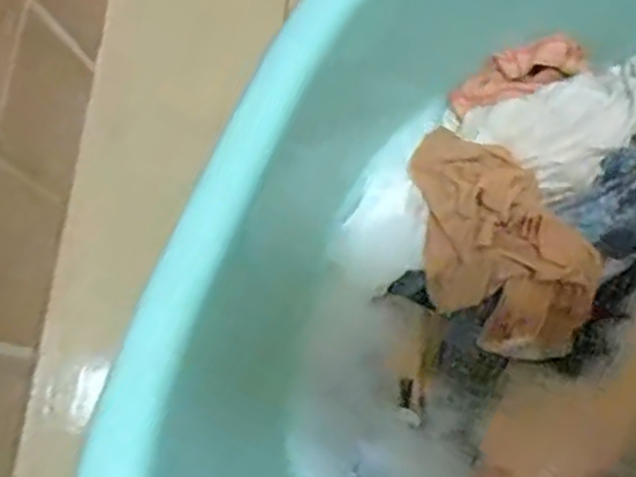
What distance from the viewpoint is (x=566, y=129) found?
20.18 inches

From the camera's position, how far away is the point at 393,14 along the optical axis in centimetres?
54.9

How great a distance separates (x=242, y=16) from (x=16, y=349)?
0.42 m

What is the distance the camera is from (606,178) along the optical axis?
1.775 feet

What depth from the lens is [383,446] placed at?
0.55 meters

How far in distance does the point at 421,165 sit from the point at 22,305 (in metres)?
0.42

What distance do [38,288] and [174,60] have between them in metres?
0.29

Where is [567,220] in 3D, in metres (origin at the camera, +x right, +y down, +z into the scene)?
(0.189, -0.014, 0.543)

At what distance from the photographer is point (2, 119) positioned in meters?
0.68

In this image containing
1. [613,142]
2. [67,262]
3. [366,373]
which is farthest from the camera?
[67,262]

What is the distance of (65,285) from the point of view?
2.673 feet

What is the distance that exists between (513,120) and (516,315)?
0.459 ft

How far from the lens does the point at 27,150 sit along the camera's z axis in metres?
0.72

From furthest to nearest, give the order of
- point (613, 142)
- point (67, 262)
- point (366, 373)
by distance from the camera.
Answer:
point (67, 262), point (366, 373), point (613, 142)

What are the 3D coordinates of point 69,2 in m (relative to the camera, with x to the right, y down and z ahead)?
(-0.273, -0.265, 0.884)

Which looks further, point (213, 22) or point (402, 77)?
point (213, 22)

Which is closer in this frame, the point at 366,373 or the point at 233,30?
the point at 366,373

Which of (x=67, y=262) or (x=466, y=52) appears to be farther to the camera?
(x=67, y=262)

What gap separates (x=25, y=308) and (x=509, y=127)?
19.59 inches

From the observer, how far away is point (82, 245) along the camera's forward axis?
83.6cm

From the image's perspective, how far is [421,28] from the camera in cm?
56.0

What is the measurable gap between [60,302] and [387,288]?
394 mm

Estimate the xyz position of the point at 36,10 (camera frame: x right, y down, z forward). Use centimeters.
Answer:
(-24.5, -20.2, 70.2)
